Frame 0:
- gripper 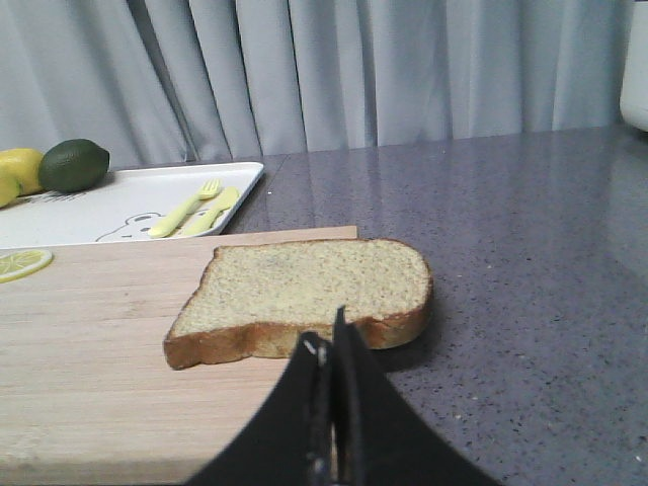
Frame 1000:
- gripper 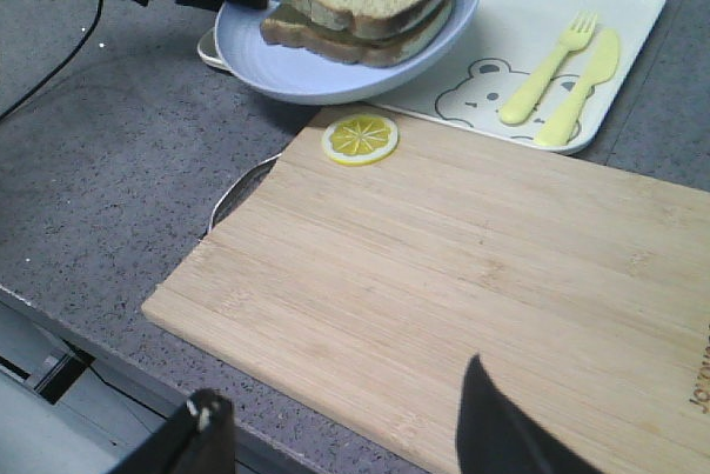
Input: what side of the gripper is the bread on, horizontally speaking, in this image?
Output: Left.
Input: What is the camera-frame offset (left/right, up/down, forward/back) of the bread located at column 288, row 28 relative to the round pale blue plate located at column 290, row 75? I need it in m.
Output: Left 0.002 metres, then up 0.038 metres, then back 0.006 metres.
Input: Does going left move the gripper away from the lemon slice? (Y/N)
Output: Y.
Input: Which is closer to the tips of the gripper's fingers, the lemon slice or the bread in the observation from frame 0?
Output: The bread.
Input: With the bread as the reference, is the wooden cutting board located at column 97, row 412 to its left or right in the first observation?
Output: Left.
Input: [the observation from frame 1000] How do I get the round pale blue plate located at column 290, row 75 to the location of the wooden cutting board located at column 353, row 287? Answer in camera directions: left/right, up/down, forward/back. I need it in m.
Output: Right 0.048 metres, then down 0.178 metres, then back 0.144 metres.
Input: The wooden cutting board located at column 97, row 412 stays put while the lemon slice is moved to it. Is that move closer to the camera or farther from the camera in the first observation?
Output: Closer.
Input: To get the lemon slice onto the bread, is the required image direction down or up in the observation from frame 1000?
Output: Up.
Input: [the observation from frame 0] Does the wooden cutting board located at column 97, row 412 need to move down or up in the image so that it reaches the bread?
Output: Up.
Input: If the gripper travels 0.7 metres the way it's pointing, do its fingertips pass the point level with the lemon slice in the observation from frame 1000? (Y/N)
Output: Y.
